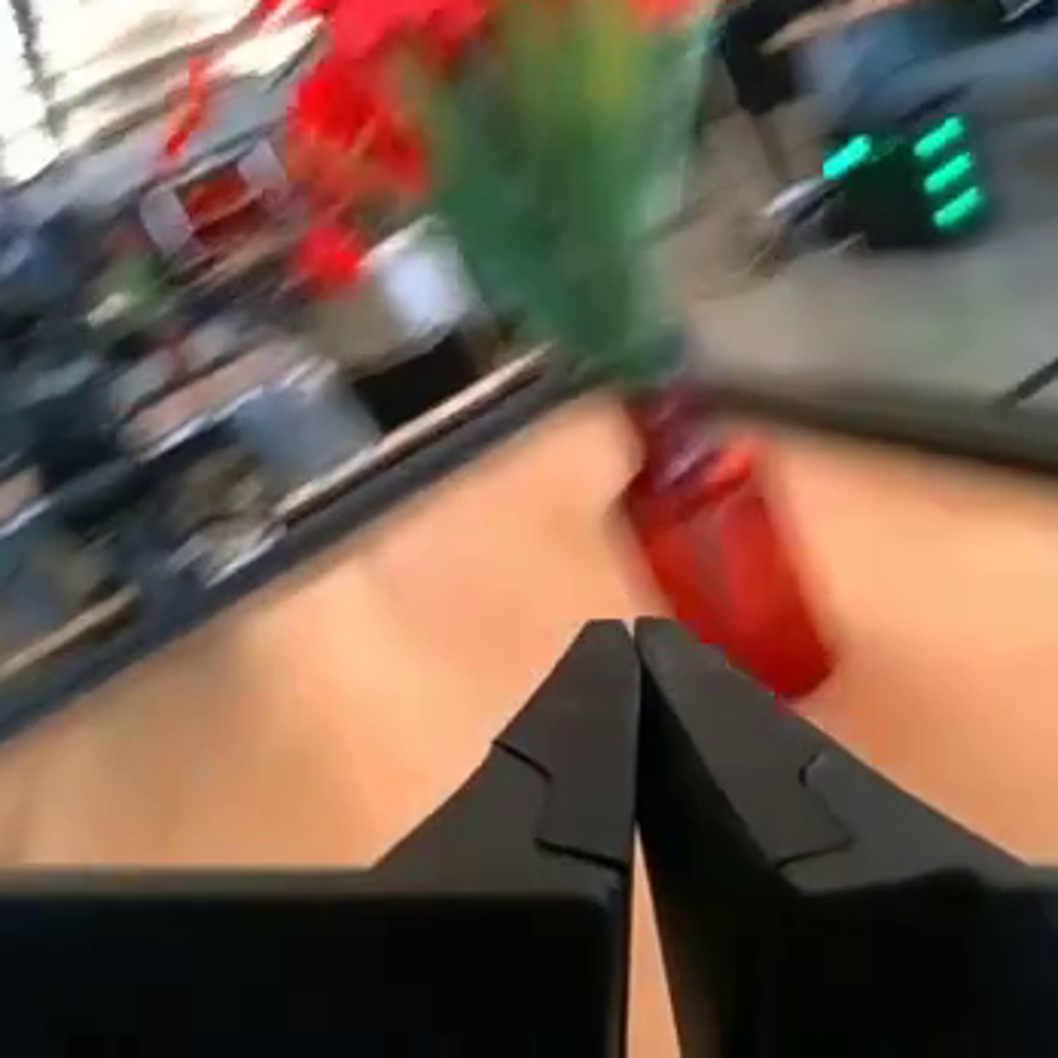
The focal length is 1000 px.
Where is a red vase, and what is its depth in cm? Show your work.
Position in the image: (730, 574)
Endpoints: (647, 573), (781, 524)
Span in the image = √((781 − 647)² + (573 − 524)²) = 143 px
Physical span ≈ 5.2 cm
Depth = focal length × physical span ÷ span in the image = 1000 × 5.2 ÷ 143 = 36.4 cm
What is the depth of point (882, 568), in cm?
41.6
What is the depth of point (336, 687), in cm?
55.5
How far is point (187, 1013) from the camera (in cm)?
3.6
